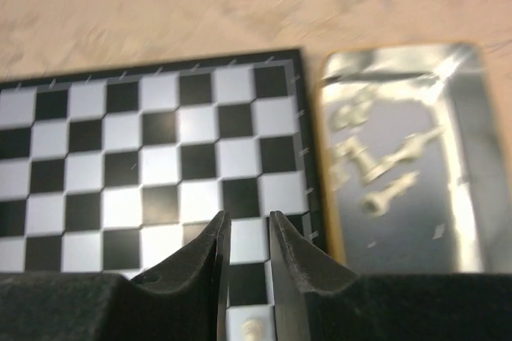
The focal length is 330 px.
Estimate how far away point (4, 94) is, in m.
0.281
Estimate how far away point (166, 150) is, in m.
0.261
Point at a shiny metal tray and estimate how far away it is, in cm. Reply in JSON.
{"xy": [410, 89], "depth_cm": 27.2}
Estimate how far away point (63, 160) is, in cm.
26.4
